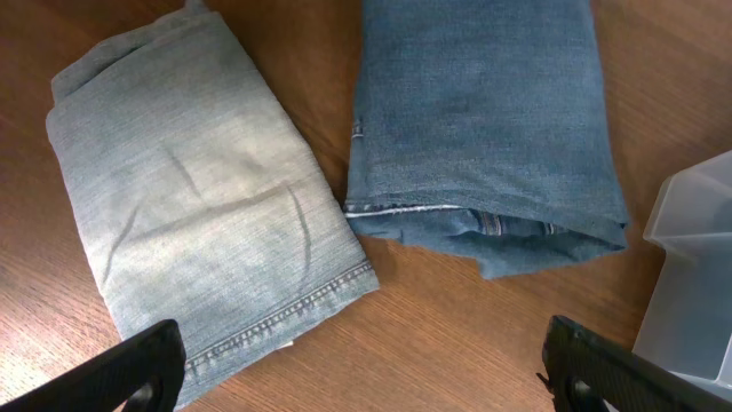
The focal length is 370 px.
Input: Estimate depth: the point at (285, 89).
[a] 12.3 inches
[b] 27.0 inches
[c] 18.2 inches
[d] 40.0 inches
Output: [a] 12.3 inches
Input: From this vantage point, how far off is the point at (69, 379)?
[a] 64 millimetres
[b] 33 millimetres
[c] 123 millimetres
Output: [a] 64 millimetres
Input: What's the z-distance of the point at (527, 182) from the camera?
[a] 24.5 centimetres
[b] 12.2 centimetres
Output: [a] 24.5 centimetres
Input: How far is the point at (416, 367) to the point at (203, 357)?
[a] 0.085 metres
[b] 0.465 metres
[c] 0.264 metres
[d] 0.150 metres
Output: [d] 0.150 metres
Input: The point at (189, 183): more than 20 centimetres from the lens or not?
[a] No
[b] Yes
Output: [b] Yes
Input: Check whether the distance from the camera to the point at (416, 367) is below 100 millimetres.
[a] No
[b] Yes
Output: [a] No
